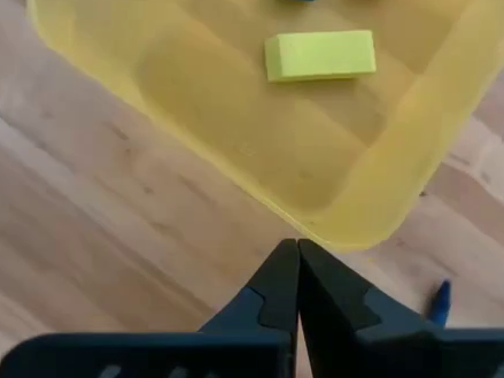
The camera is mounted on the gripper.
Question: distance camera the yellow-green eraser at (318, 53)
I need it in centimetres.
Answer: 17.3cm

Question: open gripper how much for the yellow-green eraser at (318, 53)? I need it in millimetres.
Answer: 22mm

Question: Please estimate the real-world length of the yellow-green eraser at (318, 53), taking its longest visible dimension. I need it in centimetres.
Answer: 5.1cm

